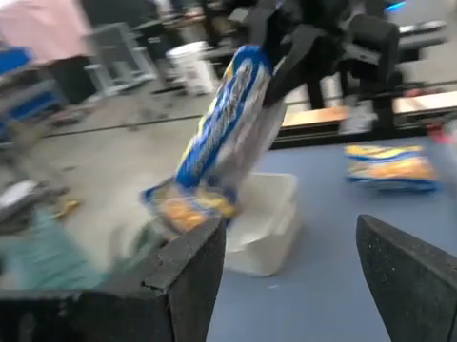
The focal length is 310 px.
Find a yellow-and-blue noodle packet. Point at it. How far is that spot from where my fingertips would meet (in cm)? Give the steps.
Where the fingertips would meet: pixel (292, 227), depth ~ 11.0 cm
Yellow-and-blue noodle packet: pixel (388, 167), depth ~ 47.8 cm
Forward = object depth - fingertip depth = 47.8 - 11.0 = 36.8 cm
Right of the fingertips ~ 18.5 cm
Down from the fingertips ~ -2.9 cm
Straight-line distance = sqrt(forward**2 + right**2 + down**2) = sqrt(36.8**2 + 18.5**2 + (-2.9)**2) = 41.3 cm
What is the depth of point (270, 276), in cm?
42.1
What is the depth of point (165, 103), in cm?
414.3
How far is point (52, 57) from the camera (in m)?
4.424
